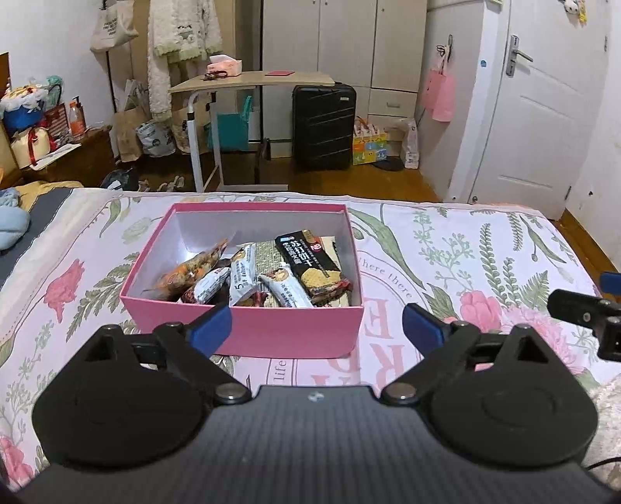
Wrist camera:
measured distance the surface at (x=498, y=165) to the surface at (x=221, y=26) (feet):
6
